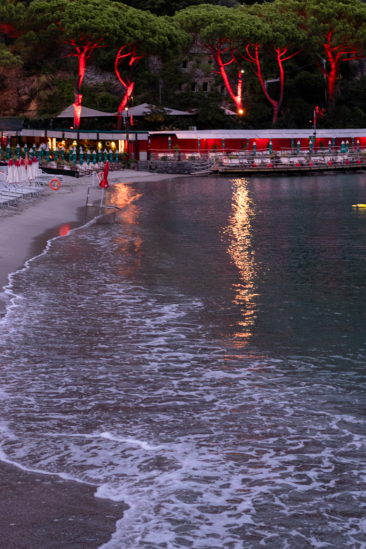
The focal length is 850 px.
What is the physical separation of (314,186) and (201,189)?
786cm

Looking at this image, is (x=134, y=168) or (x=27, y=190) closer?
(x=27, y=190)

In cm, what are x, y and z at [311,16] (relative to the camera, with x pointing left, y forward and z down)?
(-1074, 6900, -2139)

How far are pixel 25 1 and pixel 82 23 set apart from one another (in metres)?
15.3

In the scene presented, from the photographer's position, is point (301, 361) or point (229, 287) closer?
point (301, 361)

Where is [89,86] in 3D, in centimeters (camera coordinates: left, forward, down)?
(776, 6916, -1560)

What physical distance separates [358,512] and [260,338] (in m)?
5.66

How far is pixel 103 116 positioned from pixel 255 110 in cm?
1539

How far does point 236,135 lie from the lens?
65980 mm

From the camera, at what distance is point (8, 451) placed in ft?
21.4

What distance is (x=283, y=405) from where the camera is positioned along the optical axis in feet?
27.0

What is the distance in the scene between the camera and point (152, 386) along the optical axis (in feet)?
28.3

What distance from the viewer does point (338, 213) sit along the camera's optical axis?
31.2 meters

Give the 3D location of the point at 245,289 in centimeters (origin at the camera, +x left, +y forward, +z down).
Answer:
(-111, 1521, 24)

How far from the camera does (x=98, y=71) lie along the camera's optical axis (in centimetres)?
7122

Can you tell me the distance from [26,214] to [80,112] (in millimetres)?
33612

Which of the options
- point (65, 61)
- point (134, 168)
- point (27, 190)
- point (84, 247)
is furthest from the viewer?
point (65, 61)

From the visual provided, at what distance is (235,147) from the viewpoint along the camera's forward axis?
66653mm

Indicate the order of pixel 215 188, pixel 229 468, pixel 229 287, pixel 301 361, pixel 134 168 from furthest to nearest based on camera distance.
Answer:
1. pixel 134 168
2. pixel 215 188
3. pixel 229 287
4. pixel 301 361
5. pixel 229 468

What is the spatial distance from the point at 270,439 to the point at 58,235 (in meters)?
16.3

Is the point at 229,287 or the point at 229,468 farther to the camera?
the point at 229,287

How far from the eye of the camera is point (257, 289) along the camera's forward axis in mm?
15224

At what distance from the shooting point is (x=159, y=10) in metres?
72.2
